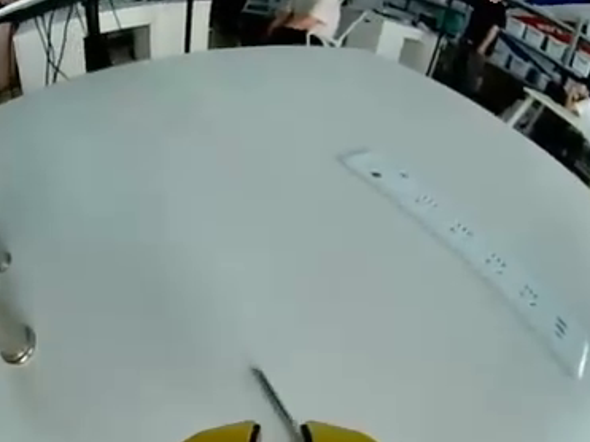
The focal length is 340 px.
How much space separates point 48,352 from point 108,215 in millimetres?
113

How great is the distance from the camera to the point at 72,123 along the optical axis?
1.064 feet

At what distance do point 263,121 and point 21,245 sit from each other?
0.275 m

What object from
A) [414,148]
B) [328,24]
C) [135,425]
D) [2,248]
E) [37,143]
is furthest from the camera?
[328,24]

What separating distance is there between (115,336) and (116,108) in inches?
12.34

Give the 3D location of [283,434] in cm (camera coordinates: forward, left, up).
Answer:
(13.2, 0.3, -9.8)

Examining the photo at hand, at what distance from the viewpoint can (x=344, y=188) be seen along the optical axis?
29.2cm

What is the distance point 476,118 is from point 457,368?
0.598m

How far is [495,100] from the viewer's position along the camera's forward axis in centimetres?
396.1

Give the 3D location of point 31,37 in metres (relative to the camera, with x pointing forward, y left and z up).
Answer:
(1.158, 1.315, 1.054)

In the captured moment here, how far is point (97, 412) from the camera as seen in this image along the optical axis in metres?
0.120

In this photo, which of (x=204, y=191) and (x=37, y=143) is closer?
(x=204, y=191)

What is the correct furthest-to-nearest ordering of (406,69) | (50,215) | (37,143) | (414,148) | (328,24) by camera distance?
1. (328,24)
2. (406,69)
3. (414,148)
4. (37,143)
5. (50,215)

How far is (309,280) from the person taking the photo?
20.7 cm

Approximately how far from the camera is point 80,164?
0.862 feet

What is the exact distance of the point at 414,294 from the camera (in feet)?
0.700

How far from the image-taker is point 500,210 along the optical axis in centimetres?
33.3

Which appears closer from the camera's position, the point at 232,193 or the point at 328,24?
the point at 232,193

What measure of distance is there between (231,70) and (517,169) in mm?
486

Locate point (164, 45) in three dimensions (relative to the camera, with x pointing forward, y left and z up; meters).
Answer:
(1.768, 0.758, 1.120)

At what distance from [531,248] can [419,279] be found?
0.588 feet

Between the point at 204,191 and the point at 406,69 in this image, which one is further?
the point at 406,69

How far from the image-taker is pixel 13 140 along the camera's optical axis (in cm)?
28.8
